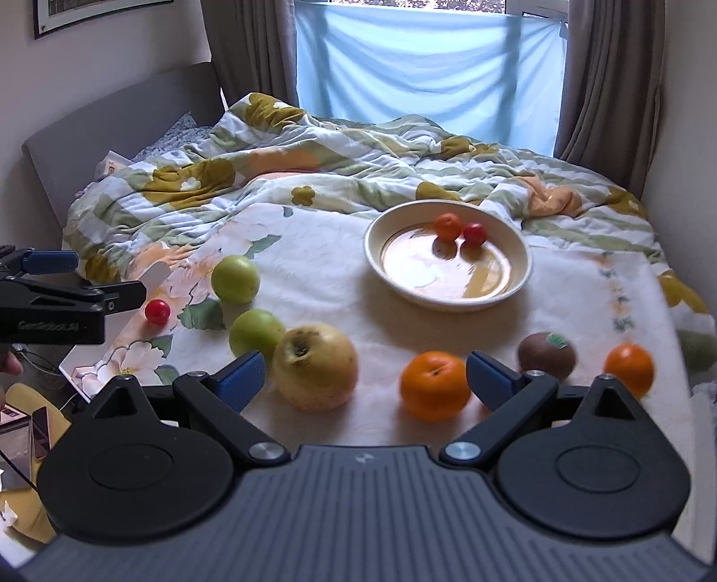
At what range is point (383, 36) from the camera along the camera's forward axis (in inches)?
49.45

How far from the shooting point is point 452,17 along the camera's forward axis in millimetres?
1102

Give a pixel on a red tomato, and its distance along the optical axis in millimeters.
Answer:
(474, 234), 396 millimeters

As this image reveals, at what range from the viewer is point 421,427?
0.244 metres

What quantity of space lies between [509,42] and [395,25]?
0.521 m

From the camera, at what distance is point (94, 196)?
0.776 metres

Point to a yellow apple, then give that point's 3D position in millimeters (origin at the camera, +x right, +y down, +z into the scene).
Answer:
(316, 367), at (-33, 66, 232)

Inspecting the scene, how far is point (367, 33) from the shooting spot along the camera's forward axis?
1266 mm

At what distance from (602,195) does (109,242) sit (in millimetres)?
1549

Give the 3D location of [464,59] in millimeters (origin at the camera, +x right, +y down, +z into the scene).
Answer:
(458, -967, 1219)

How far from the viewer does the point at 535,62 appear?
111.0 centimetres

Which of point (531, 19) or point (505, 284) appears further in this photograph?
point (531, 19)

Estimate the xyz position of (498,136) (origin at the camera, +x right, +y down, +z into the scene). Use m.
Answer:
(0.645, -0.660, 1.394)

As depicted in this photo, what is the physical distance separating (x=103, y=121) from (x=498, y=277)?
1.380 m

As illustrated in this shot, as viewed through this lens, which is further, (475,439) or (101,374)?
(101,374)

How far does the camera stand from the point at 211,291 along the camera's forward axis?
1.207 feet

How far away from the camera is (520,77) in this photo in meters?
1.183

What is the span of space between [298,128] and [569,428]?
1.112 meters

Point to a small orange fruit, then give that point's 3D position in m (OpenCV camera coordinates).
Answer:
[448,225], at (0.105, -0.061, 0.398)

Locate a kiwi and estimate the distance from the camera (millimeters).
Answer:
(547, 355), 248 millimeters

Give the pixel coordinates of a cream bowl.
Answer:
(520, 278)

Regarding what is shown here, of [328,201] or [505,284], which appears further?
[328,201]
